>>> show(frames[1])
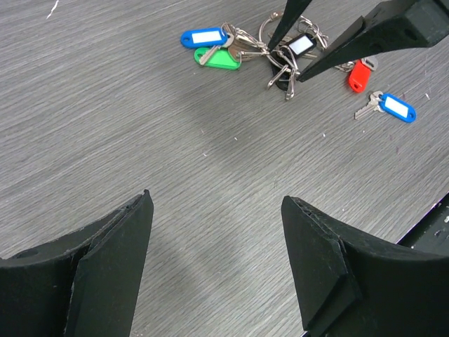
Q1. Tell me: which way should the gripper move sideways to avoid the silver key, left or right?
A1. Left

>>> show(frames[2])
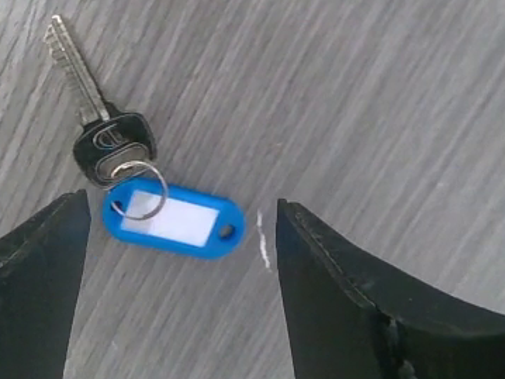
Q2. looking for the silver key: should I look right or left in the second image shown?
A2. Left

